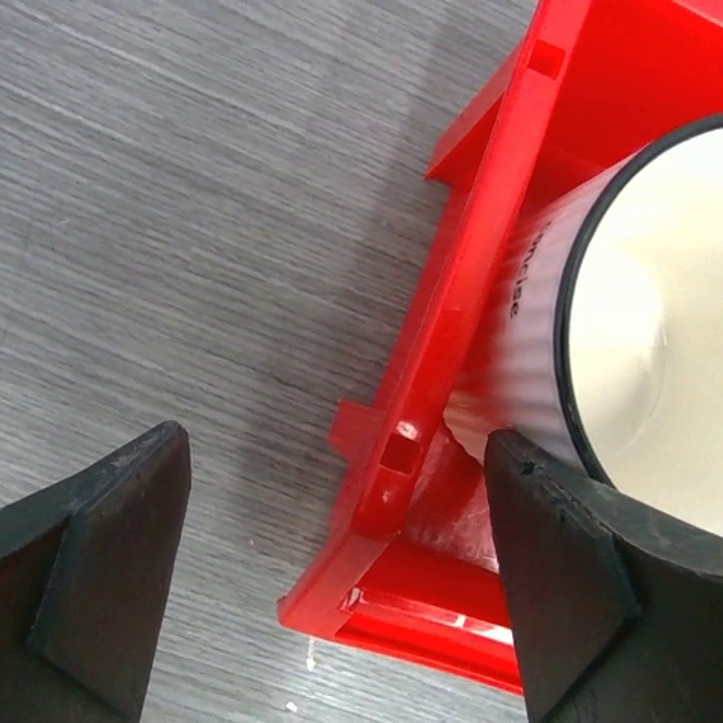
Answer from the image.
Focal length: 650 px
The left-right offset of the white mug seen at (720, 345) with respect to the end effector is 10.5 centimetres to the right.
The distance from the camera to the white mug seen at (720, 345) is 17.7 centimetres.
